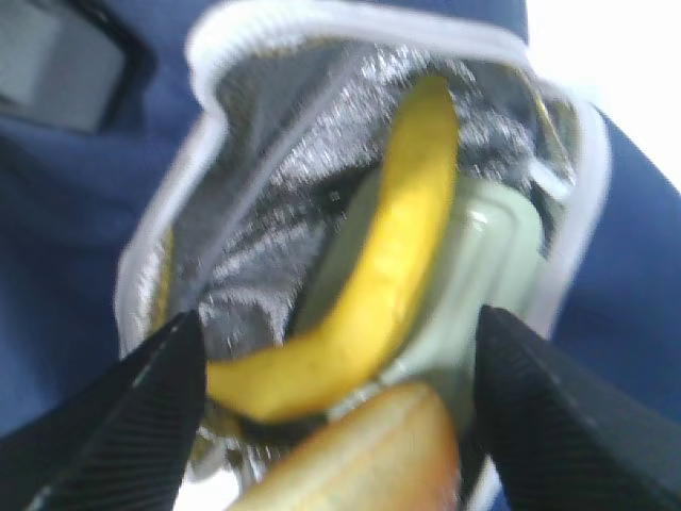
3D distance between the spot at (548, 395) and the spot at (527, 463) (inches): 0.7
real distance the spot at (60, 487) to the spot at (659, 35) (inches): 15.2
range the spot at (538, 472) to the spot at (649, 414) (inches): 0.8
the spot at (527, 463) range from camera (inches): 3.7
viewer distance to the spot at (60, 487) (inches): 2.4
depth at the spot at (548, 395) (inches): 3.3
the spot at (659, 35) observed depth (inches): 12.9
